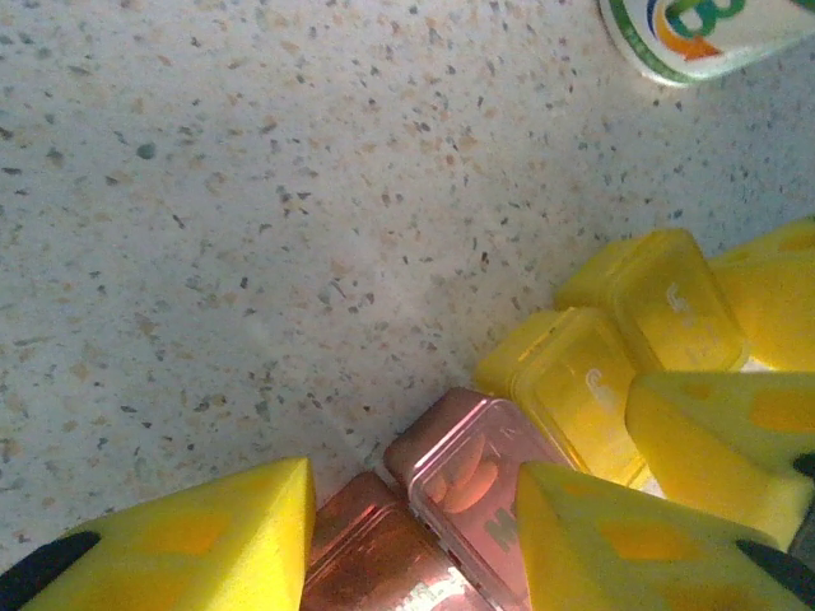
- Relative to the TCP, is the white pill bottle off to the right? (yes/no)
- yes
- Relative to the TCP, is the yellow container at pixel (564, 365) off to the right? (yes/no)
- yes
- Could you estimate how far the yellow container at pixel (564, 365) is from the camera? Report lengths in millimetres.
- 103mm
- In the approach direction, what's the distance between the fingertips and the white pill bottle? Report lengths in millimetres.
- 74mm
- Tell me the up/down offset of the white pill bottle relative to the end effector's line of sight in the wrist image. Report lengths in millimetres.
- up 75mm
